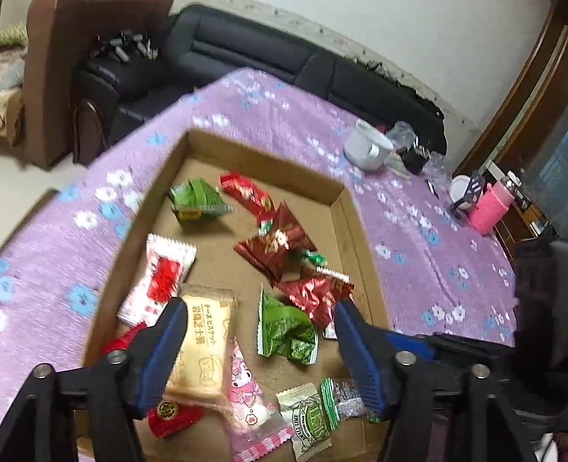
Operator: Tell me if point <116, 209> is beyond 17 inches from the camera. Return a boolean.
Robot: False
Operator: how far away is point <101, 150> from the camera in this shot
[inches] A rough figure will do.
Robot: About 42 inches.
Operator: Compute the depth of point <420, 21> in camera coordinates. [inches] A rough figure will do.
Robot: About 48 inches.
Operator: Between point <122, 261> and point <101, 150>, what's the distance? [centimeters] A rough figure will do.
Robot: About 125 centimeters.
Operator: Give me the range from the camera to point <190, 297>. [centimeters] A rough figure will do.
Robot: About 17 centimeters.
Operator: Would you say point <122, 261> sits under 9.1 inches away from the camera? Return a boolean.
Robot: True
